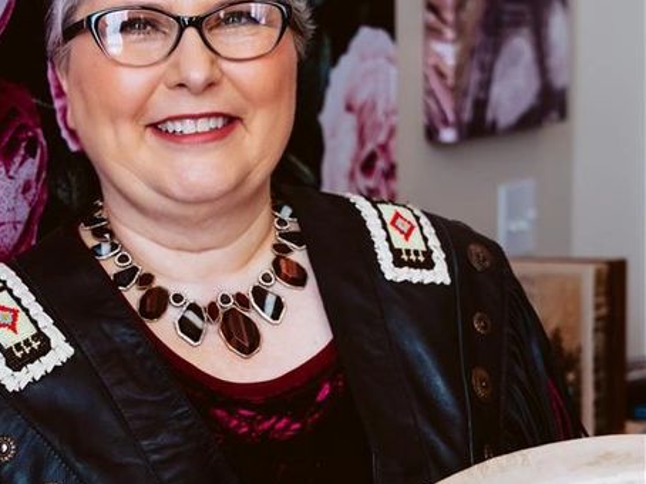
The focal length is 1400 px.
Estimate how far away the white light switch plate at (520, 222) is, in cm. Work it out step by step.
Edge pixels: (518, 179), (518, 256)
Real span ≈ 14.1 cm
Apparent span = 256 - 179 = 77 px
Distance = focal length × real span / apparent span = 1400 × 14.1 / 77 = 256.4 cm
